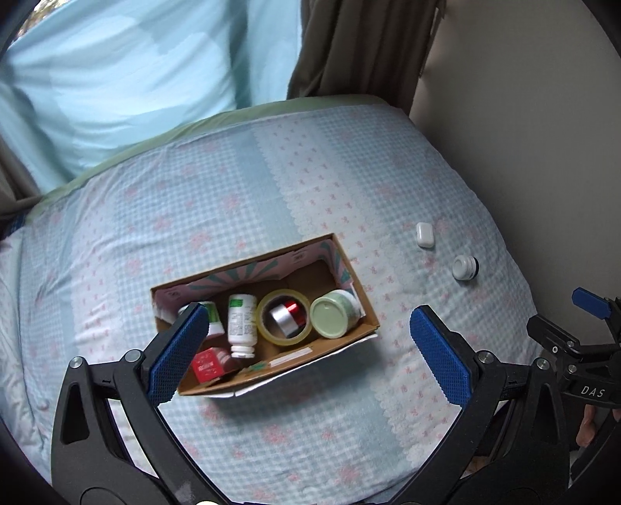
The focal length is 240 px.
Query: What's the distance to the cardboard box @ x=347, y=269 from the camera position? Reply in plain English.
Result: I'd estimate 36.1 centimetres.
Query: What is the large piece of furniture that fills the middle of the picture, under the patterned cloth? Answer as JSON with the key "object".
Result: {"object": "bed"}
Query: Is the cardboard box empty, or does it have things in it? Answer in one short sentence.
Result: The cardboard box has several things in it.
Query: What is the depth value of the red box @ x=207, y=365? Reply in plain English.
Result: Somewhere near 26.5 centimetres.
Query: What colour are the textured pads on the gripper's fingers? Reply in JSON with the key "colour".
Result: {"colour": "blue"}
